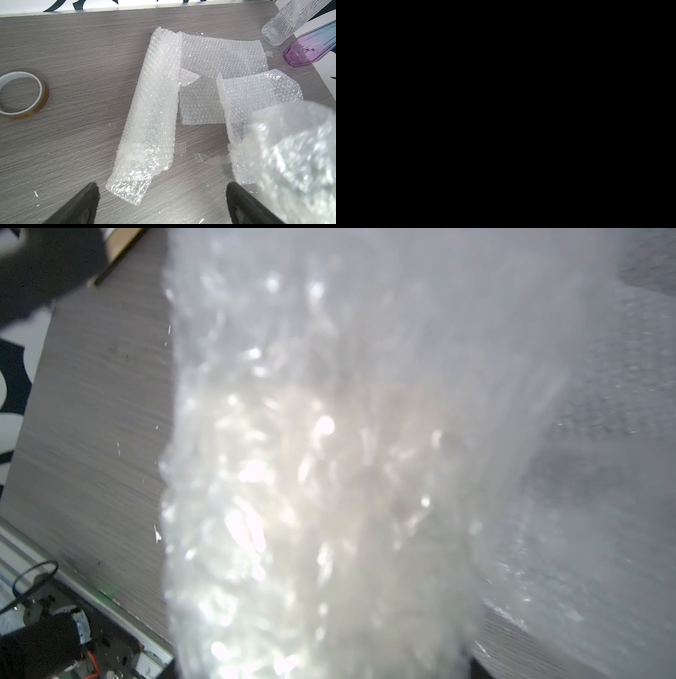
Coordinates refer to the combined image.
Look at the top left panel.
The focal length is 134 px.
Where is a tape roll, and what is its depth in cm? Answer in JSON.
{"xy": [17, 94], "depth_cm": 26.0}
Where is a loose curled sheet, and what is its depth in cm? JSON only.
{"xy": [151, 115], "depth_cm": 21.6}
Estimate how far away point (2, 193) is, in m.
0.218
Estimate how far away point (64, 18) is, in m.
0.335
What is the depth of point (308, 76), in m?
0.461
